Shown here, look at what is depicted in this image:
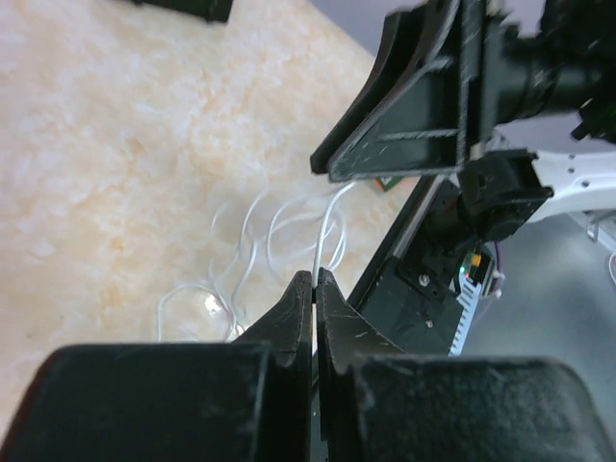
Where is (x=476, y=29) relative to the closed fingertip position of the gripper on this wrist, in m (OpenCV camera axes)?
(0.087, -0.128, 0.051)

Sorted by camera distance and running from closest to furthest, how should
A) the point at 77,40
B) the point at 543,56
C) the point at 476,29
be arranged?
1. the point at 476,29
2. the point at 543,56
3. the point at 77,40

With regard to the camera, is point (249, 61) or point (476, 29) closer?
point (476, 29)

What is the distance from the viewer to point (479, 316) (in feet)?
1.548

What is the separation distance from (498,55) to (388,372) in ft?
0.769

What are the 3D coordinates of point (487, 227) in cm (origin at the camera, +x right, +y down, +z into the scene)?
(18.8, -0.4, 40.3)

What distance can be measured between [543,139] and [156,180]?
2.125ft

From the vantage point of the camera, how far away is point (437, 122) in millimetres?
220

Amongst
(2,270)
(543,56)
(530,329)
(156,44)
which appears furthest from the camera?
(530,329)

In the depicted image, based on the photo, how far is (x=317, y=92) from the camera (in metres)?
0.540

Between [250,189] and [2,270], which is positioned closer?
[2,270]

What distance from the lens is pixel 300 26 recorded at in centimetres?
59.5

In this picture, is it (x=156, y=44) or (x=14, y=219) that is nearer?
(x=14, y=219)

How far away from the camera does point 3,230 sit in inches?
12.09

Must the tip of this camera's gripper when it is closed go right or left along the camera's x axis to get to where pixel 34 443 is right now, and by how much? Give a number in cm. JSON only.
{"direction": "left", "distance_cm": 2.3}

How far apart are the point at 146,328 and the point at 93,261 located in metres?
0.075

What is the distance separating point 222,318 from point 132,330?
7.7cm

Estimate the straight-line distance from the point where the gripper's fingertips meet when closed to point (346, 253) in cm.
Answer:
29.2

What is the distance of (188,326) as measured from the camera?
1.094 feet

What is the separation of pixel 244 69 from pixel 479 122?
1.226ft

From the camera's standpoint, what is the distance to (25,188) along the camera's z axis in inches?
12.90

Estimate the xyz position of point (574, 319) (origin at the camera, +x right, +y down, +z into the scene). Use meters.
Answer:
(0.379, 0.127, 0.540)

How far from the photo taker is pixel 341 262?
0.429 metres

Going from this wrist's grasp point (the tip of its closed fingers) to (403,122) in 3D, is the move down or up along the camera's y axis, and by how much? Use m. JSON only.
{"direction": "up", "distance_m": 0.082}

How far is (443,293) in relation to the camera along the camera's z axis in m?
0.458

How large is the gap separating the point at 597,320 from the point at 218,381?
2.280 feet

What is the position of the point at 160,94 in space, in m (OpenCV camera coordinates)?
(-0.175, -0.157, 0.429)
